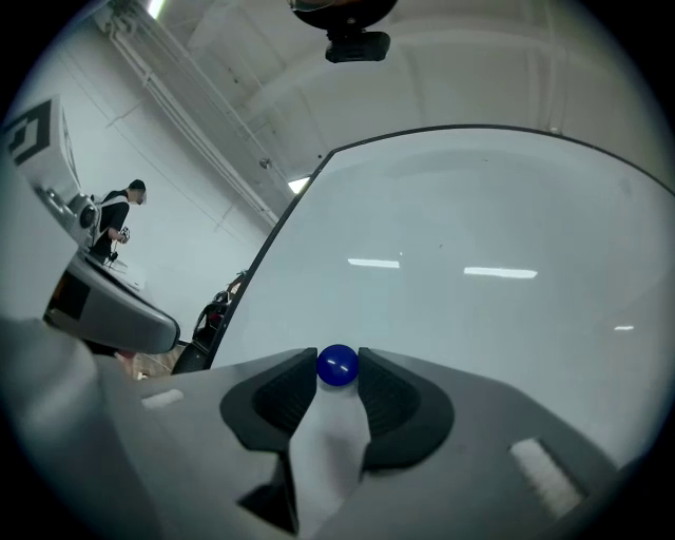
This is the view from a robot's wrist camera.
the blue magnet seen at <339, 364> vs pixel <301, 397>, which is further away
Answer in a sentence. In this photo, of the blue magnet seen at <339, 364> and pixel <301, 397>, the more distant one is the blue magnet seen at <339, 364>.
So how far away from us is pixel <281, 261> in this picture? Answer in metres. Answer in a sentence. Pixel <281, 261> lies at roughly 0.25 m from the camera.
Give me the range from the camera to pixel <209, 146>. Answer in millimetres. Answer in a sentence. Pixel <209, 146> has a depth from the camera of 1459 mm.
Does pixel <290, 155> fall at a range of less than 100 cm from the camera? Nope.
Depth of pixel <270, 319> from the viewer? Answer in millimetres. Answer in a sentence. The z-distance from the camera to pixel <270, 319> is 196 mm.
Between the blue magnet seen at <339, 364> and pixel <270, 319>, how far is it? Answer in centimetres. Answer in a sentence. The distance separating pixel <270, 319> and the blue magnet seen at <339, 364> is roughly 13 cm.
